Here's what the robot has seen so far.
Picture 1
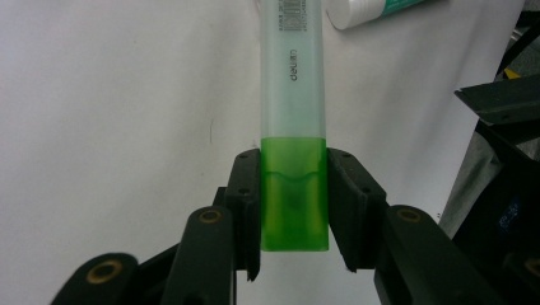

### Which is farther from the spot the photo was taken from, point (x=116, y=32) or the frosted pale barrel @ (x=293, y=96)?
Probably point (x=116, y=32).

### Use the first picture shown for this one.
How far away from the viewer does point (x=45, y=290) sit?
Approximately 14.1 centimeters.

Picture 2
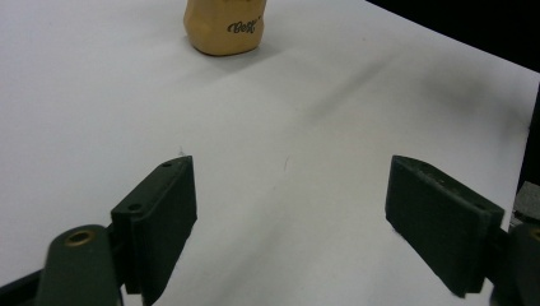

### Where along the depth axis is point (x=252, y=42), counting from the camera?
Maybe 29.9 centimeters.

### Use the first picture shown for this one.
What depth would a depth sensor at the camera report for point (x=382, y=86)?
18.6 centimeters, roughly.

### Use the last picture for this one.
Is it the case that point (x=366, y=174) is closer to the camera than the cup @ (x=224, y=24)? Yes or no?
Yes.

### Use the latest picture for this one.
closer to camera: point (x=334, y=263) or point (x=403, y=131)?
Should be point (x=334, y=263).

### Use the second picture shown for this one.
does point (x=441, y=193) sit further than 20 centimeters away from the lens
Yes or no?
No.

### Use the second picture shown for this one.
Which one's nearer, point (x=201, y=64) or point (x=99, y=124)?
Looks like point (x=99, y=124).

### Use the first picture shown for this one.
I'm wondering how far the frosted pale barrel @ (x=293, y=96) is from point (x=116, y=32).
It comes to 13.7 centimeters.

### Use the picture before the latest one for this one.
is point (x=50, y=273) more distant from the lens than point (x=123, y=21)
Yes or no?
No.

